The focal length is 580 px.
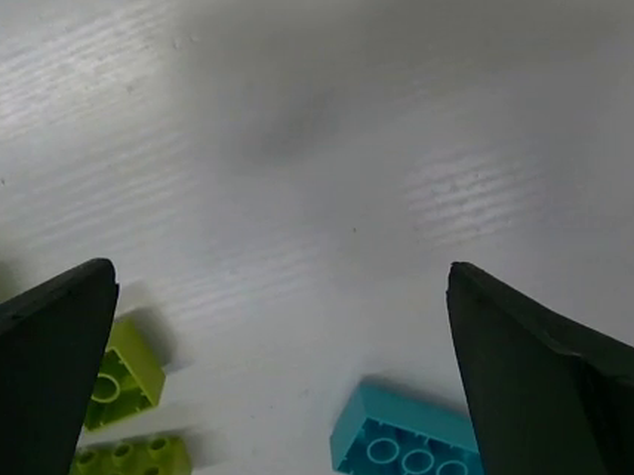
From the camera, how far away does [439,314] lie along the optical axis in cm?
24.1

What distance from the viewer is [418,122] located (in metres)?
0.21

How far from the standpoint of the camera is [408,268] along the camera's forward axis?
231 millimetres

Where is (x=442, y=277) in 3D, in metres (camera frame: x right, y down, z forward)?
(0.050, 0.016, 0.234)

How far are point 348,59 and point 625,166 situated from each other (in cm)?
11.3

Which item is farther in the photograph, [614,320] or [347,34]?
[614,320]

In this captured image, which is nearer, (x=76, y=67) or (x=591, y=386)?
(x=591, y=386)

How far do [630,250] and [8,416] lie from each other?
225 mm

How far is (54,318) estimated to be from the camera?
0.11 m

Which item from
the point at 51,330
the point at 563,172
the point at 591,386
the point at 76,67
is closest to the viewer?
the point at 591,386

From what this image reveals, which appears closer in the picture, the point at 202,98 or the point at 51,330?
the point at 51,330

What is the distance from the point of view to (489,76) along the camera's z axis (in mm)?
202

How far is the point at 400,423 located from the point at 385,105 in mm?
128

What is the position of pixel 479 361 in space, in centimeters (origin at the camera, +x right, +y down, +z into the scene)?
(3.4, 2.6, 12.6)

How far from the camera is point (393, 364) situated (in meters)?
0.25

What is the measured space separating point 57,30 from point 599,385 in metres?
0.19

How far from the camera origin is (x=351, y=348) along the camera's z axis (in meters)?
0.24

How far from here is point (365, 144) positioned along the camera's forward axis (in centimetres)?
21.0

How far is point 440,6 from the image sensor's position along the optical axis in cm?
19.2

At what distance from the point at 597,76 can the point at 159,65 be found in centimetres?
15.4

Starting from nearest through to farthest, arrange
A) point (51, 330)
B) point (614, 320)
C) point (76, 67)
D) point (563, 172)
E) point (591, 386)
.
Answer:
point (591, 386)
point (51, 330)
point (76, 67)
point (563, 172)
point (614, 320)

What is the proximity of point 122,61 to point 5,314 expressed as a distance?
0.12m

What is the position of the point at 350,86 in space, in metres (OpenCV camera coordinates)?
(0.012, -0.053, 0.201)
